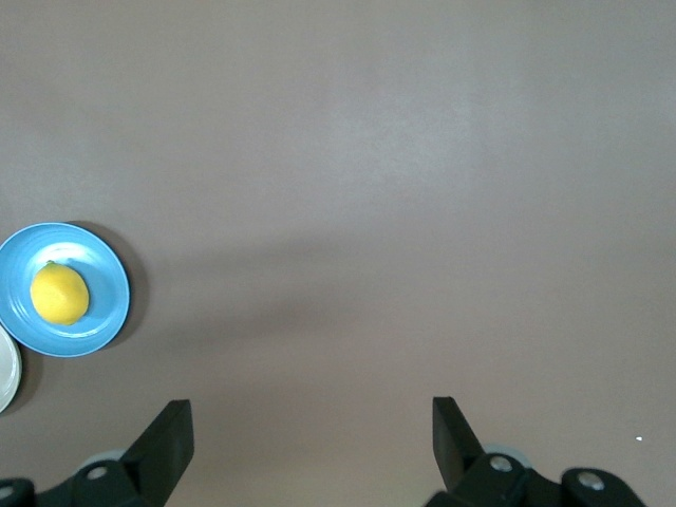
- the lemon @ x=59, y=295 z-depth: 0.54 meters
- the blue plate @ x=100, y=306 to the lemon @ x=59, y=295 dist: 0.06 meters
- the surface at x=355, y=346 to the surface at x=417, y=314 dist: 0.11 meters
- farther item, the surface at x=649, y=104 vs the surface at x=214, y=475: the surface at x=214, y=475
